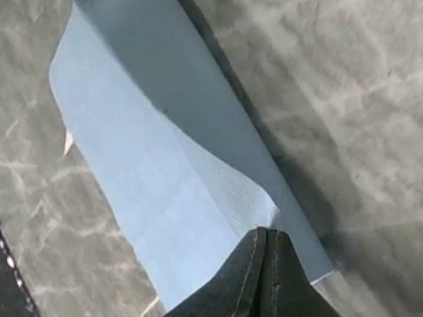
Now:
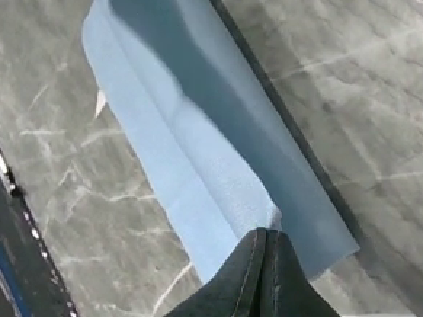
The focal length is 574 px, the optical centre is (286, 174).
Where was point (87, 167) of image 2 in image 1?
[58, 202]
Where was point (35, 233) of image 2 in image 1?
[10, 261]
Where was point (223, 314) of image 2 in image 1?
on the gripper
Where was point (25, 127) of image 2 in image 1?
out of view
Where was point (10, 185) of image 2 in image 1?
out of view
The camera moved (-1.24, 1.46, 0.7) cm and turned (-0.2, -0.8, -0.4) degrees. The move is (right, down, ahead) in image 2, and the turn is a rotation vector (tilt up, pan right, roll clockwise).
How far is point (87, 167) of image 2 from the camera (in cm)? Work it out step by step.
Match in image 1: (58, 202)
Lens distortion: small
Without the rotation = (58, 202) rotated by (0.2, 0.8, 0.4) degrees = (67, 198)
Shift in y = 198 - 167 = 31 px
Pixels from centre = 198 - 174 = 24 px
Depth = (focal length * move down - pixels from centre * move ahead) / shift = (574 * 1.46 - 24 * 0.7) / 31 = (838.04 - 16.8) / 31 = 821.24 / 31 = 26.5 cm
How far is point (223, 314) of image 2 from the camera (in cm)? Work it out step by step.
Match in image 1: it moves with the camera, so can't triangulate
Depth by eye ≈ 9.0 cm
